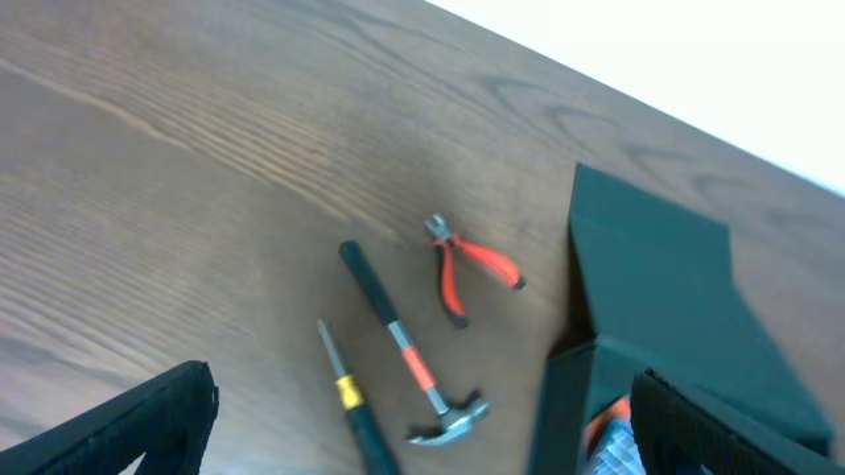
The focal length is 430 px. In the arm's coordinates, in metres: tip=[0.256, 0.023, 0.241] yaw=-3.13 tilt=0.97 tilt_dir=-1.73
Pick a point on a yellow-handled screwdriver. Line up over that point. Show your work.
Yellow-handled screwdriver: pixel (367, 430)
Where the gripper would land: (338, 441)
Offset right in the image: about 0.018 m
Offset up in the image: about 0.007 m
Image right, in the arm's axes = (cos(yaw), sin(yaw)) = (cos(-3.13), sin(-3.13)) = (-1.000, -0.012)
Image up, in the arm's axes = (-sin(yaw), cos(yaw)) = (0.012, -1.000)
Move = offset right * image right + offset up * image up = 0.018 * (-1.000, -0.012) + 0.007 * (0.012, -1.000) = (-0.018, -0.007) m
Target = tip + move = (0.256, 0.023) + (-0.018, -0.007) = (0.238, 0.016) m
Length of the move = sqrt((-0.018)^2 + (-0.007)^2) = 0.019 m
Lined up to begin with (within 0.02 m)? 0.019 < 0.02, so yes
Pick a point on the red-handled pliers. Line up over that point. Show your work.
Red-handled pliers: pixel (491, 257)
Where the gripper would land: (338, 441)
Offset right in the image: about 0.124 m
Offset up in the image: about 0.157 m
Image right, in the arm's axes = (cos(yaw), sin(yaw)) = (cos(-3.13), sin(-3.13)) = (-1.000, -0.012)
Image up, in the arm's axes = (-sin(yaw), cos(yaw)) = (0.012, -1.000)
Move = offset right * image right + offset up * image up = 0.124 * (-1.000, -0.012) + 0.157 * (0.012, -1.000) = (-0.122, -0.158) m
Target = tip + move = (0.256, 0.023) + (-0.122, -0.158) = (0.134, -0.135) m
Length of the move = sqrt((-0.122)^2 + (-0.158)^2) = 0.200 m
Lined up to begin with (within 0.02 m)? 0.200 >= 0.02, so no
